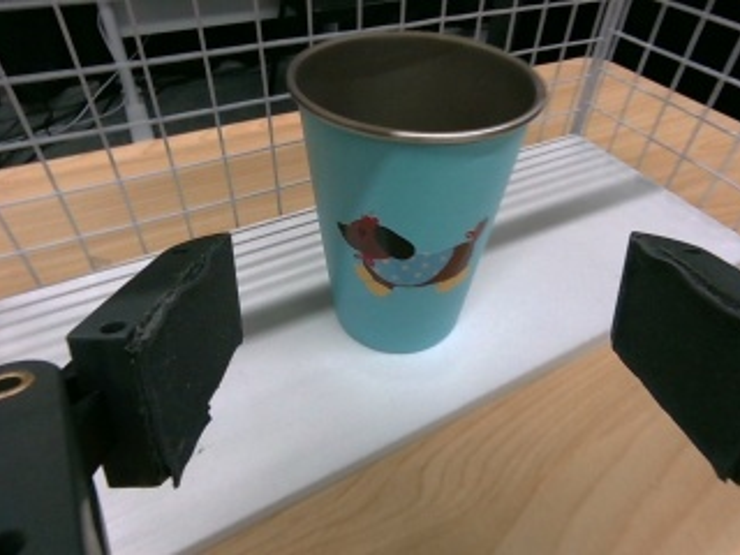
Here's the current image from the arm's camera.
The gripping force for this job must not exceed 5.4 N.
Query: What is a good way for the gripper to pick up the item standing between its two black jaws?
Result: Close the jaws gently on opposite sides of its body and lift it straight up so it doesn't tip or dent.
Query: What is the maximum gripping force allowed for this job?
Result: The maximum gripping force allowed is 5.4 N.
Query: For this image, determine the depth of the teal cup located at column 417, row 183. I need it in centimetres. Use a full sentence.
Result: The teal cup located at column 417, row 183 lies at roughly 15.6 centimeters from the camera.
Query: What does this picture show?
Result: A turquoise metal cup decorated with a cartoon dachshund stands on a white surface in front of a wire mesh, with black gripper jaws on either side.
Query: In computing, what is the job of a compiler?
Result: A compiler translates source code written by a programmer into another form, usually machine code that a computer can run.
